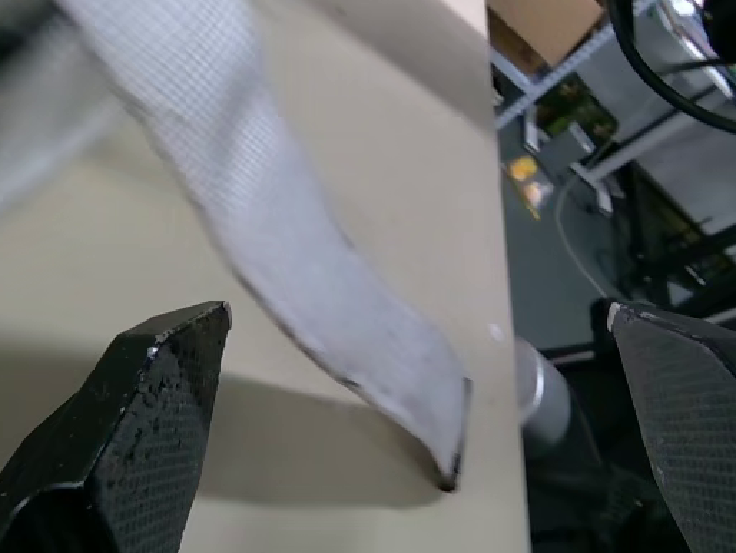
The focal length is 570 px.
Along the viewing direction, how far away is pixel (466, 456)? [centimeters] Tell me briefly.

16.1 cm, roughly.

Estimate the distance from the camera to pixel (288, 25). [centimeters] Tell me briefly.

Its depth is about 20.6 cm.

I'd like the distance from the camera to pixel (318, 414). [centimeters] Tell me briefly.

I'd say 13.8 cm.

Give an estimate of the distance between pixel (547, 368) and pixel (689, 351). [centimeters] Tell me briefly.

About 30.6 cm, straight-line.

